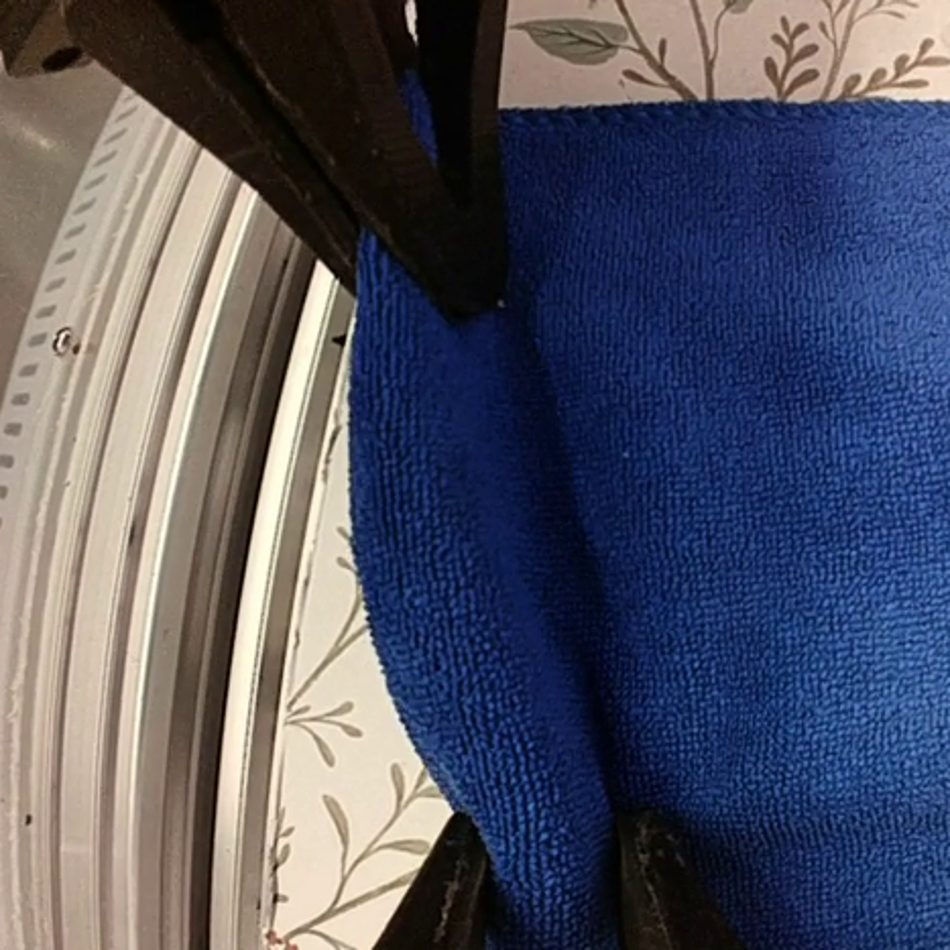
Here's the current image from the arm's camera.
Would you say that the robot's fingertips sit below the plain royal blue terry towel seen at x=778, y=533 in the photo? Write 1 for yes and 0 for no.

1

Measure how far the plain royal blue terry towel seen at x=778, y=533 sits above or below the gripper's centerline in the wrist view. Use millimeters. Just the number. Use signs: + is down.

-42

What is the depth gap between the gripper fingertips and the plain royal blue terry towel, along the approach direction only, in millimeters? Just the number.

17

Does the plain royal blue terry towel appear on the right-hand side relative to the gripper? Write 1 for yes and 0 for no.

1

